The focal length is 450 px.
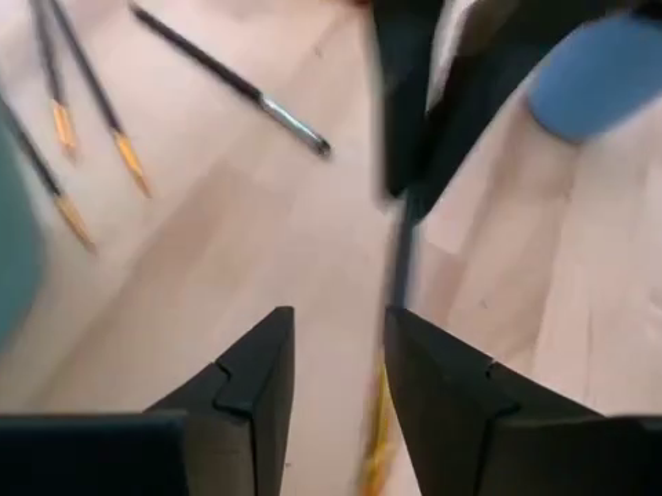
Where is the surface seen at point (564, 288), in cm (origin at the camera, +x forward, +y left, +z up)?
(24.8, -12.5, -2.2)

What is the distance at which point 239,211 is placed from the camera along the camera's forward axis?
0.22 m

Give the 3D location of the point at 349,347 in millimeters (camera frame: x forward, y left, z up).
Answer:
(203, -8, -45)

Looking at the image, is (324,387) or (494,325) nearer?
(324,387)

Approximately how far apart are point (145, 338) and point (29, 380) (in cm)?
4.5

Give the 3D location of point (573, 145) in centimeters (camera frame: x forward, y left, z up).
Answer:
(30.4, -15.8, 6.7)

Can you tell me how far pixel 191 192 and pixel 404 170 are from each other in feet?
0.40

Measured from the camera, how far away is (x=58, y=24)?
0.25 metres

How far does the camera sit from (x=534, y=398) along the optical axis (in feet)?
0.21

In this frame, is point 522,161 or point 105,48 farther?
point 522,161

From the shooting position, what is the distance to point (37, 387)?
164mm

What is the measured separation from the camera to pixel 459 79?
13.2 cm

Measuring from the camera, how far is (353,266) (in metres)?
0.22

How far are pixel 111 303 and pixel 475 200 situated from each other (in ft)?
0.65

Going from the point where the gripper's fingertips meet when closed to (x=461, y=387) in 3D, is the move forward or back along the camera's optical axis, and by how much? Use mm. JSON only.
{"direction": "back", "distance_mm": 43}

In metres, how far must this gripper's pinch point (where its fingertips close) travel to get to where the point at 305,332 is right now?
0.09

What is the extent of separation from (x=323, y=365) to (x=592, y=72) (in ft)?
0.72

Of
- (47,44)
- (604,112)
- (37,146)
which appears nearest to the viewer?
(37,146)

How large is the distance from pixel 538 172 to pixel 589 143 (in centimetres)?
5.6

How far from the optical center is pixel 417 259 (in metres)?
0.23

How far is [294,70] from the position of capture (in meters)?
0.28

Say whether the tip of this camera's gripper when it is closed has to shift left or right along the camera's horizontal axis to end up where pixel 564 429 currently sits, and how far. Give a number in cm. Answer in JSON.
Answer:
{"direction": "right", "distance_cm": 2.1}

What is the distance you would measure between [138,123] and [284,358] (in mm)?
193

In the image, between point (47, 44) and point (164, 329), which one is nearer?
point (164, 329)

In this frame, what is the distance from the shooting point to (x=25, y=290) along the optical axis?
6.62 inches

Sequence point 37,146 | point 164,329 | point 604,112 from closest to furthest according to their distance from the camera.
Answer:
1. point 164,329
2. point 37,146
3. point 604,112

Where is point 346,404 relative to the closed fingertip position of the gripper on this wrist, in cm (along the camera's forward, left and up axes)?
(8.1, -0.4, -4.7)
